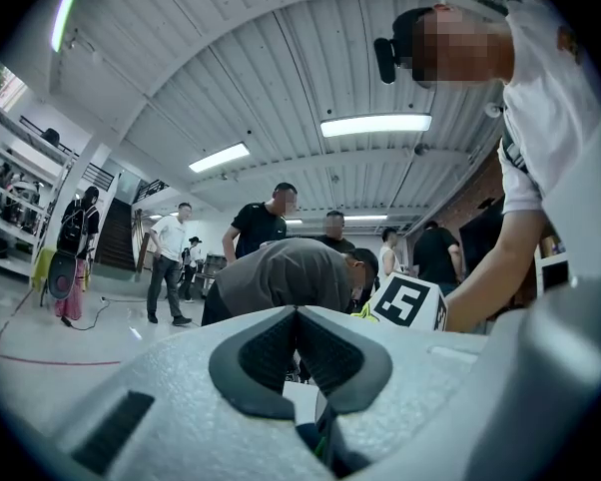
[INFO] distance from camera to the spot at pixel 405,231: 4.4 m
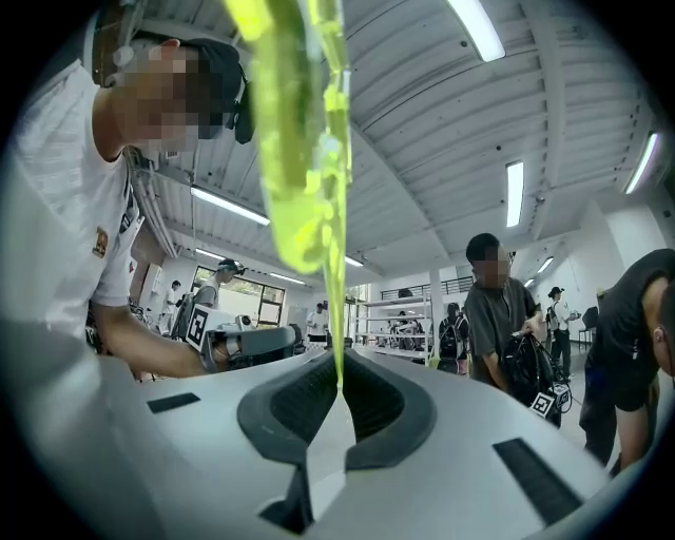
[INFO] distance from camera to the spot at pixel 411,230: 2.8 m
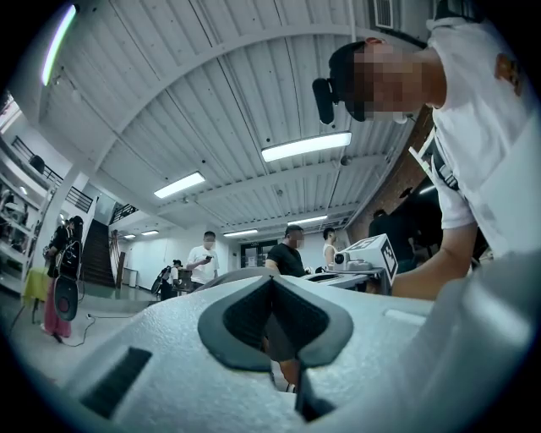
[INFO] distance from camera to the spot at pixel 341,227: 4.7 m
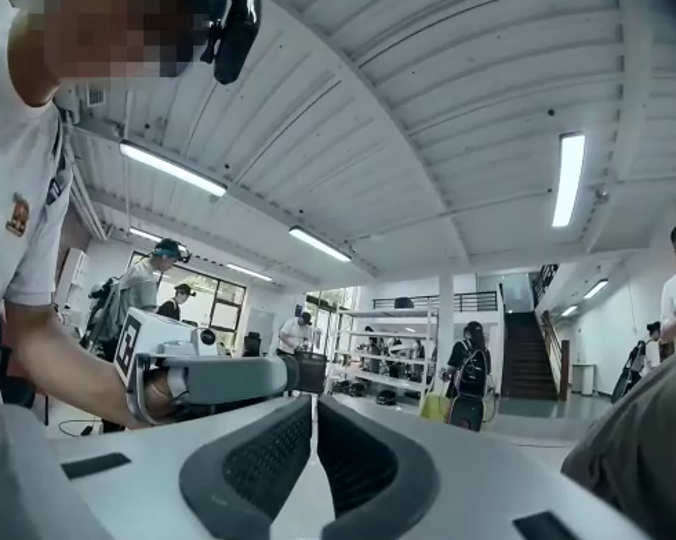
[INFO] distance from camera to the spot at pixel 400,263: 4.3 m
